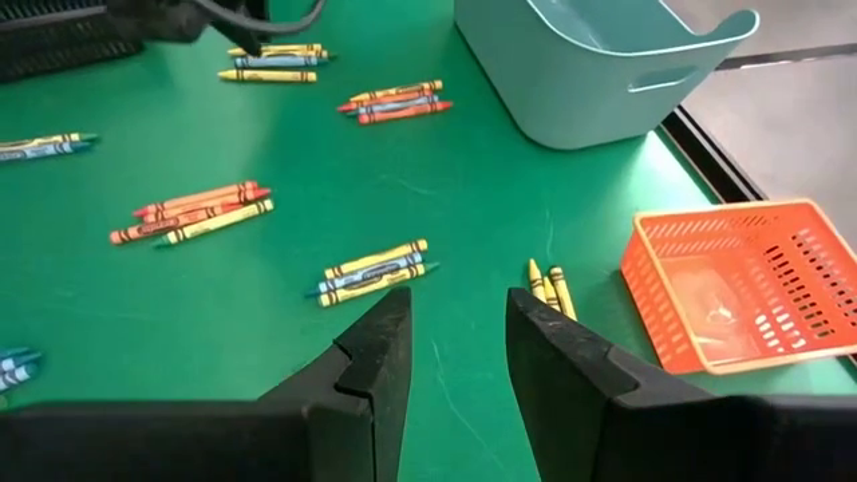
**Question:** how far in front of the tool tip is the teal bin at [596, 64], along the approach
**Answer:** Close to 232mm.

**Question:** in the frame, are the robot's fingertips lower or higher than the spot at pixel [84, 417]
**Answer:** In the frame, the robot's fingertips appear higher than the spot at pixel [84, 417].

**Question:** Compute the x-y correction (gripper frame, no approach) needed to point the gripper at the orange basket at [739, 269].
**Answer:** The gripper should go 245mm to the right and 92mm down.

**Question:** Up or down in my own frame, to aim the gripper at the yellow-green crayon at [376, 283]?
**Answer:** The gripper should go down.

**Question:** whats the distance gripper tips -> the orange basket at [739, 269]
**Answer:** Close to 345mm.

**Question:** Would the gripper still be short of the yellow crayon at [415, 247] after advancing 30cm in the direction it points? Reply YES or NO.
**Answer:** NO

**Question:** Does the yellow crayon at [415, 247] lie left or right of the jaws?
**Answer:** Easy: left.

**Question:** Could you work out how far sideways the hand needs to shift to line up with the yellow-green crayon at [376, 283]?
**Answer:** Maybe 45mm to the left.

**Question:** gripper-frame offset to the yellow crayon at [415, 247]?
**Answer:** The fingertips will meet the yellow crayon at [415, 247] after a gripper-frame move of 17mm to the left, 68mm down and 215mm forward.

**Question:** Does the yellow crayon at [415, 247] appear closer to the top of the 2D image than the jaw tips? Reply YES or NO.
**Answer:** YES.

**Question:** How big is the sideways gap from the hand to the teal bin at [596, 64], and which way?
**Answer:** From here, 110mm to the right.

